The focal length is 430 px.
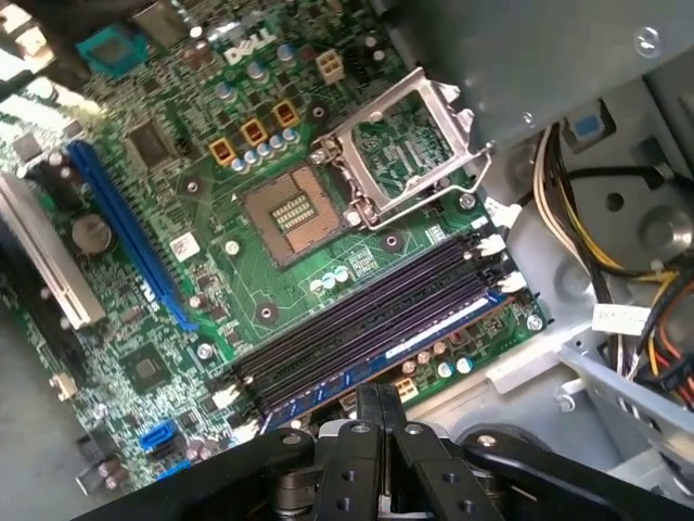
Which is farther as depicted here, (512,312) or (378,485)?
(512,312)

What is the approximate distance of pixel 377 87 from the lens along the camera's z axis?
21.4cm

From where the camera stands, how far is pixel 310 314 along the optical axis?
22.3cm

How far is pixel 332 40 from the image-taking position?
0.213 m

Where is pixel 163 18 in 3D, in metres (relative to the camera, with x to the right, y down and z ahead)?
(-0.088, -0.118, 0.202)

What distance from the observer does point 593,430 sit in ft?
0.783

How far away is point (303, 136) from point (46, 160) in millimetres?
130

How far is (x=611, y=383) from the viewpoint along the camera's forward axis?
0.174 metres

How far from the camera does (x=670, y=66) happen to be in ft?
0.682

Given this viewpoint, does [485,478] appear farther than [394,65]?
No

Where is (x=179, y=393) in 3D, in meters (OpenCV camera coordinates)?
(-0.090, 0.068, 0.228)

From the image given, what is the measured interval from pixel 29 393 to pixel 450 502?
0.227m

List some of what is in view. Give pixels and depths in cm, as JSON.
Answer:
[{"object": "bluish strip", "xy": [434, 340], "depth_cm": 19.3}]

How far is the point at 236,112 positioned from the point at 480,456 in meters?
0.190

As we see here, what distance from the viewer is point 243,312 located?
0.735 feet

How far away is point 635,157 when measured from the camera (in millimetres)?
224

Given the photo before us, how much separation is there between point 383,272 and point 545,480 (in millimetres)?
140
